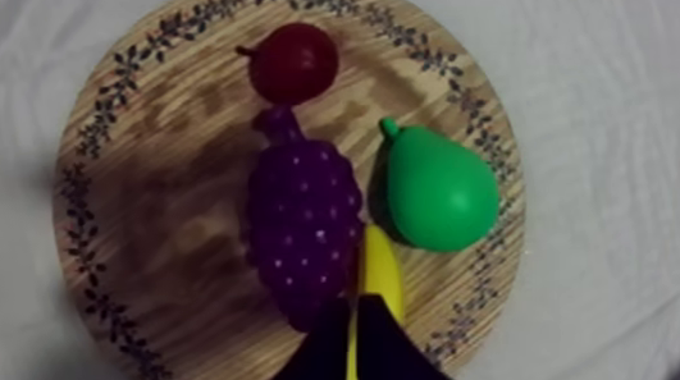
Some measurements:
estimated depth of pixel 357,253 ... 12.5 in
sensor-to-pixel 556,120 distance ... 14.6 in
more remote of pixel 432,19 and pixel 309,76 ... pixel 432,19
